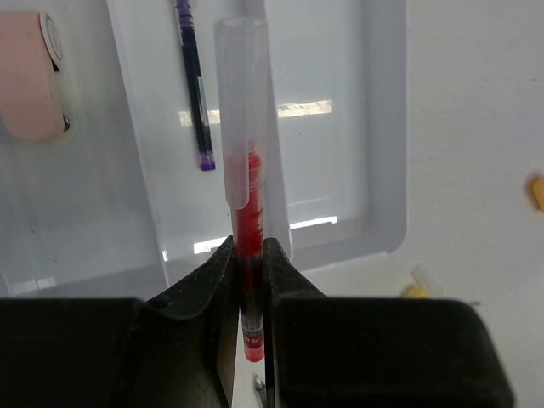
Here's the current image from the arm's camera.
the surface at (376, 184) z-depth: 26.1 centimeters.
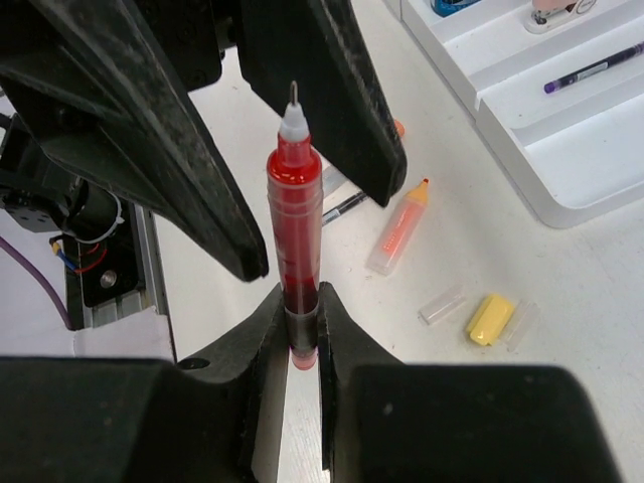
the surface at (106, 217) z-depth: 42.4 centimeters.
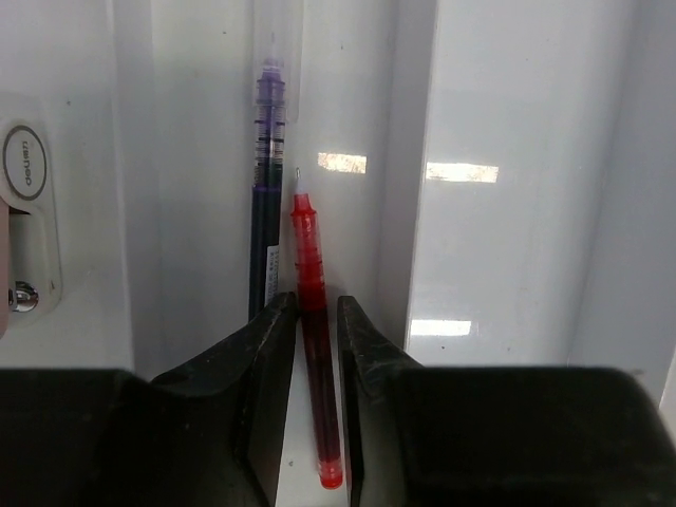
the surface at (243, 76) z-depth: 13.1 centimeters.
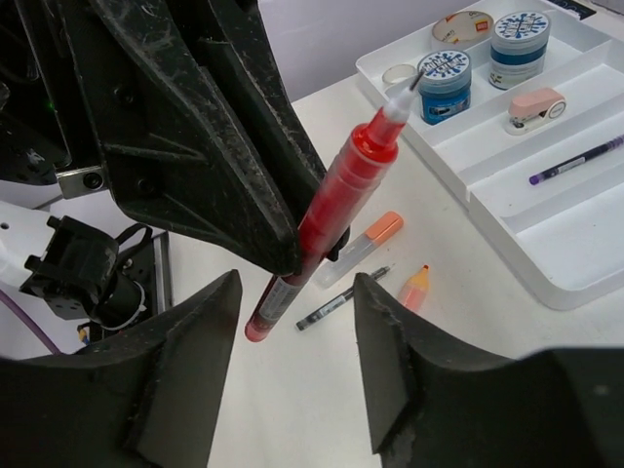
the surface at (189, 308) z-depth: 10.3 centimeters.
